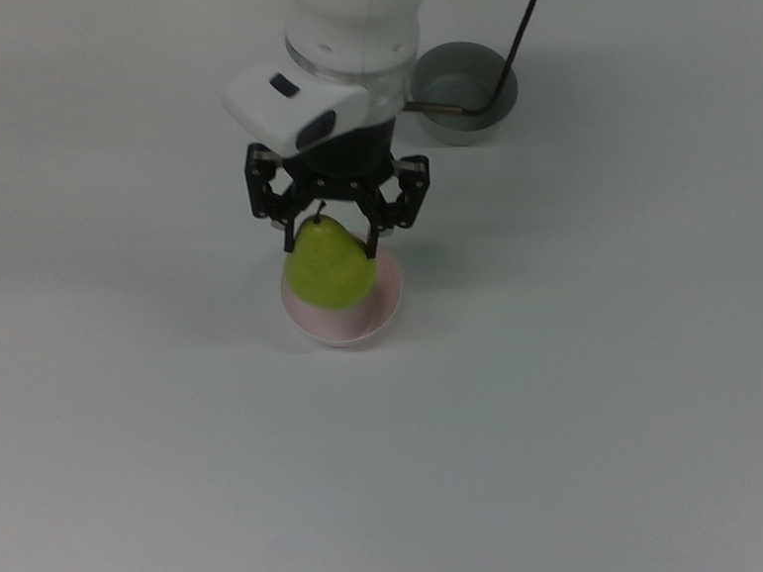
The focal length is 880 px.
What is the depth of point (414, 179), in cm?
66.6
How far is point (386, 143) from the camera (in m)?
0.621
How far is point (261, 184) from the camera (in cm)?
66.9
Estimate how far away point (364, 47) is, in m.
0.531
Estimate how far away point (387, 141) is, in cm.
62.4
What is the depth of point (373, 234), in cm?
71.6
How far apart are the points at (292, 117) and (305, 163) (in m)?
0.085
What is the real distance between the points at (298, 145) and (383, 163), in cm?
10.3
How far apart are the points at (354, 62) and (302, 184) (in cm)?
15.4
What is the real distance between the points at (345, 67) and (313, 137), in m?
0.049
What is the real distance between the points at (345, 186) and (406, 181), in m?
0.048
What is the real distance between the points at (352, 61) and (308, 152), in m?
0.098
